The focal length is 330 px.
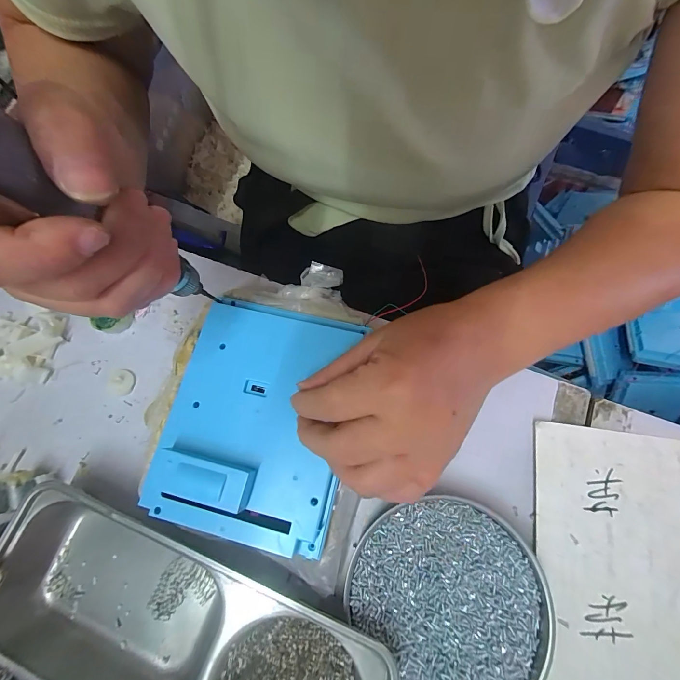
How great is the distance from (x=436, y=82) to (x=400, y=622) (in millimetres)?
340

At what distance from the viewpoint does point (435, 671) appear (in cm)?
21.9

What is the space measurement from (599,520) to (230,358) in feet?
0.981

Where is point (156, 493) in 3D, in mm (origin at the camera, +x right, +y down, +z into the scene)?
(-120, 100, 214)

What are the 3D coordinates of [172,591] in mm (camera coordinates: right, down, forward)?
(-126, 190, 248)

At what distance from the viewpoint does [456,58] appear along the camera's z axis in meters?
0.168

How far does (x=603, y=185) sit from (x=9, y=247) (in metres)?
0.986

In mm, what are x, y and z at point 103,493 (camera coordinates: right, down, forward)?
(-197, 128, 274)

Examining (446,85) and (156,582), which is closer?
(446,85)

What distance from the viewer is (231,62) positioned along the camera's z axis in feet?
0.624

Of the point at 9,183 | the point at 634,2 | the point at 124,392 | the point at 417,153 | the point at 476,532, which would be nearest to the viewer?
the point at 9,183

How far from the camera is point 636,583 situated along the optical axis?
0.235 meters

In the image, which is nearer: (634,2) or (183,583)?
(634,2)

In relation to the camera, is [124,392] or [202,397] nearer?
[202,397]

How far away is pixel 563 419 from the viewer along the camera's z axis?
0.271 m

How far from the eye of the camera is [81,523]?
26.0 centimetres

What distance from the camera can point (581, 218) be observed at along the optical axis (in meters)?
0.672

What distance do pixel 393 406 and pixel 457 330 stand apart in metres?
0.063

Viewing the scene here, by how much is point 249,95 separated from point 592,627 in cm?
42.2

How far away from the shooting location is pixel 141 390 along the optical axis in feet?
0.959

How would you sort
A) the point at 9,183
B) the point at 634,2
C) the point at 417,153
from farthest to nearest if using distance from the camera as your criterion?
the point at 417,153 > the point at 634,2 > the point at 9,183

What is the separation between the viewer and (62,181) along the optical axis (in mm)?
109

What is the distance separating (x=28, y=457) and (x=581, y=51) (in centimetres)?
47.1
